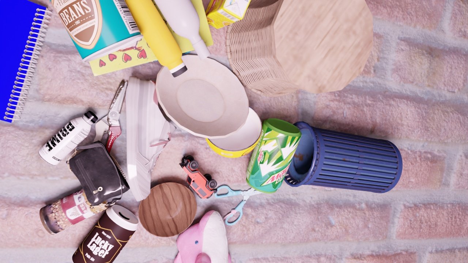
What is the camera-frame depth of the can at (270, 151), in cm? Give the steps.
Edge pixels: (285, 121), (259, 191)
Physical size across the view ≈ 15.9 cm
Apparent size = sqrt((285 - 259)^2 + (191 - 121)^2) = 75 px
Focal length ≈ 340 px
Distance = focal length * physical size / apparent size = 340 * 15.9 / 75 = 72.1 cm
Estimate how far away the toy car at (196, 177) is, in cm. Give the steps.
Edge pixels: (182, 157), (215, 192)
Physical size across the view ≈ 10.1 cm
Apparent size = sqrt((215 - 182)^2 + (192 - 157)^2) = 48 px
Distance = focal length * physical size / apparent size = 340 * 10.1 / 48 = 71.5 cm
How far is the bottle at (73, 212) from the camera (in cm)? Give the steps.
Edge pixels: (46, 230), (106, 201)
Physical size across the view ≈ 12.6 cm
Apparent size = sqrt((106 - 46)^2 + (230 - 201)^2) = 67 px
Distance = focal length * physical size / apparent size = 340 * 12.6 / 67 = 63.9 cm
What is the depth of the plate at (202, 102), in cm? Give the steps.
Edge pixels: (157, 96), (247, 96)
Physical size across the view ≈ 17.4 cm
Apparent size = 247 - 157 = 90 px
Distance = focal length * physical size / apparent size = 340 * 17.4 / 90 = 65.7 cm
